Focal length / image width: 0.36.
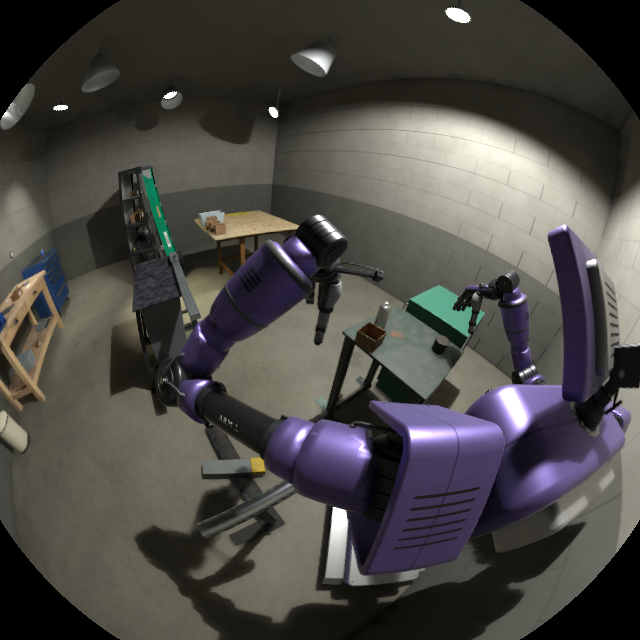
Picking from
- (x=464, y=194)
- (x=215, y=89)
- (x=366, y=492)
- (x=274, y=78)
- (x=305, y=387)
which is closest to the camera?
(x=366, y=492)

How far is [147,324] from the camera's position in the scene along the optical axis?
4.039 ft

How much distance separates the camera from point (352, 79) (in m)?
2.064

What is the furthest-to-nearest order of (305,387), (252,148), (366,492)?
(252,148)
(305,387)
(366,492)

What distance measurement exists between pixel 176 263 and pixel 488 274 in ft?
10.226

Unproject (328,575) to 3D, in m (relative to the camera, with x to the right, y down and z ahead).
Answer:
(0.043, 1.282, 0.615)

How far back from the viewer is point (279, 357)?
81.92 inches

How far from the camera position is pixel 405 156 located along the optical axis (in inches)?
91.66

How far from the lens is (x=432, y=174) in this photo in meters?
2.172

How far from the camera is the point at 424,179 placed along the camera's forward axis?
7.492 feet

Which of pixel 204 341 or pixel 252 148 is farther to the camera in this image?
pixel 252 148

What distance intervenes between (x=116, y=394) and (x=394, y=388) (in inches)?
96.76

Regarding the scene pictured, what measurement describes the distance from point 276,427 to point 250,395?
1520mm

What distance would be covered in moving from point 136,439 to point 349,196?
4.081m

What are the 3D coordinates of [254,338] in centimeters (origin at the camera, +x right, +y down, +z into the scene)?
(-66.5, 18.8, 224.1)

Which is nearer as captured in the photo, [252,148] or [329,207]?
[329,207]

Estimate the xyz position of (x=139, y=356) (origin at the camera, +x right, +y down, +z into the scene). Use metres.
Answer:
(-1.816, 0.367, 1.766)

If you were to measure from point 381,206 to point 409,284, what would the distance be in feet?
3.967

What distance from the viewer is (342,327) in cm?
256.5

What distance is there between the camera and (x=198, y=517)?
0.866m

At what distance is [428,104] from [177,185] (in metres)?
4.710

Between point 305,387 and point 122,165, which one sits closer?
point 305,387

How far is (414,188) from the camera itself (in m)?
2.443
